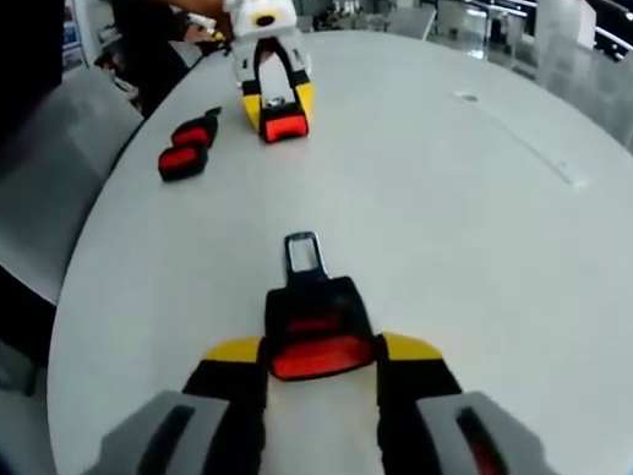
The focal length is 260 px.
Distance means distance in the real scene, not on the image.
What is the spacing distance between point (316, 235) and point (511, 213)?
0.565 ft

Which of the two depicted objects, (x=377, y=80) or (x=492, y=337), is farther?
(x=377, y=80)

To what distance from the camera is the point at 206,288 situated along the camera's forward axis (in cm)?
16.0

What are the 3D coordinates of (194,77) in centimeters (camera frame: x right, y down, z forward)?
(-39.8, -51.4, 65.4)

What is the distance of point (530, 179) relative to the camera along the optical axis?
0.684ft

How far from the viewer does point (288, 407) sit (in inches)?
4.41

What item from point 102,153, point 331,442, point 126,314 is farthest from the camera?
point 102,153

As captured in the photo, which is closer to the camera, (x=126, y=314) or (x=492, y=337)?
(x=492, y=337)

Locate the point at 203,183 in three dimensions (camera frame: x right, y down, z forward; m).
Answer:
(-0.112, -0.053, 0.236)

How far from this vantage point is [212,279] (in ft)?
0.538

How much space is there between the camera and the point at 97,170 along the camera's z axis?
11.32 inches

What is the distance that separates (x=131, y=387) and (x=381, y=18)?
599.5 centimetres

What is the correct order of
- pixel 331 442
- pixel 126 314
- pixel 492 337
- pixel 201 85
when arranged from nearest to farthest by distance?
pixel 331 442
pixel 492 337
pixel 126 314
pixel 201 85

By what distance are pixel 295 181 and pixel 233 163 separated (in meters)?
0.080

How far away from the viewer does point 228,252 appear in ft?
0.584

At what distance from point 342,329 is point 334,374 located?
23 mm

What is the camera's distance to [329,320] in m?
0.114

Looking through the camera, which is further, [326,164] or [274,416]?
[326,164]

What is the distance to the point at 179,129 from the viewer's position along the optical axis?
26.6 cm

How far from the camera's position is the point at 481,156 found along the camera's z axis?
23.6cm

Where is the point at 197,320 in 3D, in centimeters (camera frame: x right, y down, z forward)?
(-7.4, 5.3, 14.5)

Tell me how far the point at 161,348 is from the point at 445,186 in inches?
9.95

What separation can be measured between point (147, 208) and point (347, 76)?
1.422 ft
